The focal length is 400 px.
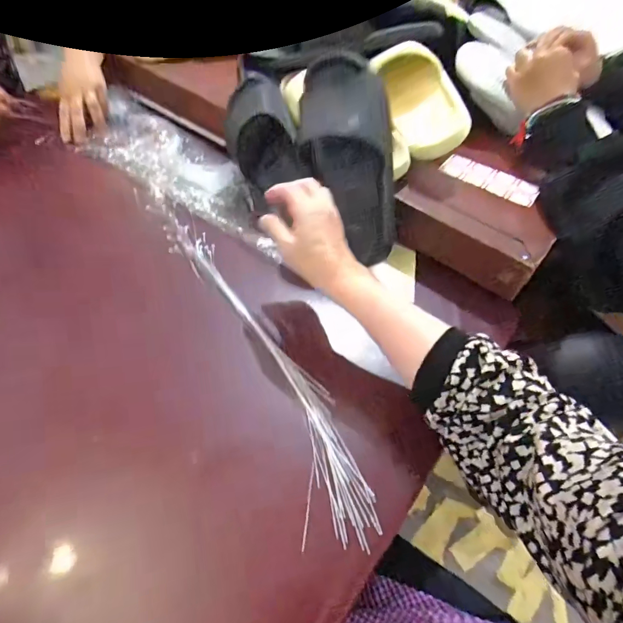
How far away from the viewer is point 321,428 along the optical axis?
40.8 cm

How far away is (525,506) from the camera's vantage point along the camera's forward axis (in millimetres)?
291

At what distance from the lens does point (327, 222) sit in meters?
0.399

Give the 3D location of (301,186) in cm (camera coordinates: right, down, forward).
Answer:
(-1.1, -13.0, 41.8)

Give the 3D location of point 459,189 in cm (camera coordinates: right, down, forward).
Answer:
(20.6, -16.9, 55.6)

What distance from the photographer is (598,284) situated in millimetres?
762

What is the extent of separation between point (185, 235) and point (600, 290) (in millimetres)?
757

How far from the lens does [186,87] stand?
69.1cm

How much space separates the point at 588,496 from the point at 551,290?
746mm

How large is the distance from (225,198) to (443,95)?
1.135 feet

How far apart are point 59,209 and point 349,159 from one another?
1.829ft

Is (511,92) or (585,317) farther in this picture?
(585,317)

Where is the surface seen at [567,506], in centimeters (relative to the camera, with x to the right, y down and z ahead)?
(15.4, 11.7, 24.0)

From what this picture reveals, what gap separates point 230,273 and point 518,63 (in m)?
0.519

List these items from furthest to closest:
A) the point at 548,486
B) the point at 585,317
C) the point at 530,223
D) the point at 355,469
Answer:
the point at 585,317
the point at 530,223
the point at 355,469
the point at 548,486

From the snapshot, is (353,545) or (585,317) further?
(585,317)

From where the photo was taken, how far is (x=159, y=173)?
25.28 inches

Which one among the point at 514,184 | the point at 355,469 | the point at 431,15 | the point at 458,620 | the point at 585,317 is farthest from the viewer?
the point at 585,317

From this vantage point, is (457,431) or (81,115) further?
(81,115)

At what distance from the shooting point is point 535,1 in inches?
52.66

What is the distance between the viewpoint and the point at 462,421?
0.339 metres

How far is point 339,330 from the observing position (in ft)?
1.904

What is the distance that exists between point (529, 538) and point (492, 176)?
19.26 inches
